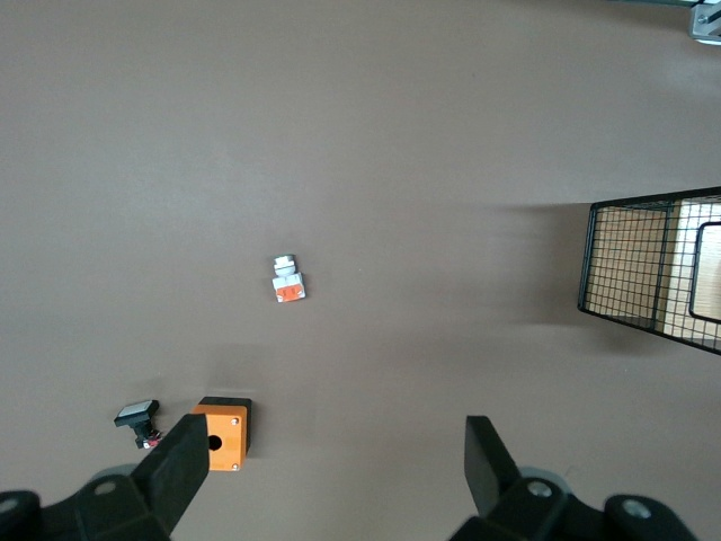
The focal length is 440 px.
Operator: What's the camera's distance to point (604,415)? Measure in m.
Robot: 0.659 meters.
Operator: If I'm looking through this camera, how far away is point (371,188)? Measure in m.
Robot: 0.613 meters.
Operator: What depth would a depth sensor at the camera report for point (268,144)? Measure in m.
Robot: 0.601 meters.
Operator: In three-dimensional space, how far apart are point (224,357) and point (268,144)? Measure in m.
Robot: 0.308 meters.
